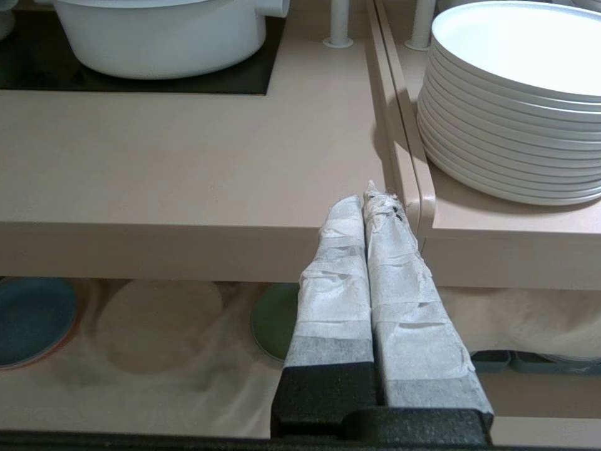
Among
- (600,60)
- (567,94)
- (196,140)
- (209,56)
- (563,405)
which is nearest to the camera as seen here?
(567,94)

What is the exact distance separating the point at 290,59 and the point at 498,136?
406 millimetres

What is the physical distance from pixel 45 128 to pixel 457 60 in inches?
19.15

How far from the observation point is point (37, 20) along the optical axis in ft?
2.55

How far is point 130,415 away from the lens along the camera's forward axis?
2.467 feet

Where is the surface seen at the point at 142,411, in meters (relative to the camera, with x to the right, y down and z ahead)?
(-0.284, 0.336, 0.743)

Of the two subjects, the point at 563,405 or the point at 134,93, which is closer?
the point at 134,93

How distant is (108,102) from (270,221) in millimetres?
329

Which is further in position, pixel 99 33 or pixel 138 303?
pixel 138 303

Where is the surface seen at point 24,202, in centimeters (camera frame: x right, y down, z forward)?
(-27.3, -2.3, 41.6)

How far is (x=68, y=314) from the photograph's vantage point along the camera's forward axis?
2.639ft

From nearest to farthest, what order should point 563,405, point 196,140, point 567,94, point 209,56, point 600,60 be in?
point 567,94
point 600,60
point 196,140
point 209,56
point 563,405

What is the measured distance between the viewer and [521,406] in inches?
28.03

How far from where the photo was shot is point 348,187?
415mm

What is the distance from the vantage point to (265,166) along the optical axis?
0.45m

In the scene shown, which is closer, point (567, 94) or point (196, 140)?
point (567, 94)

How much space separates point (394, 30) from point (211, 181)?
0.50 m

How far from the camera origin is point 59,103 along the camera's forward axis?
1.835ft

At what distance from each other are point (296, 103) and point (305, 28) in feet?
0.90

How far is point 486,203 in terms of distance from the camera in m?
0.38

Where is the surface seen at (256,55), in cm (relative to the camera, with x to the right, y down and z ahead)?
(-6.8, -27.2, 64.6)

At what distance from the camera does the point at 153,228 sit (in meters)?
0.39

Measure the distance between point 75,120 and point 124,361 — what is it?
0.44m
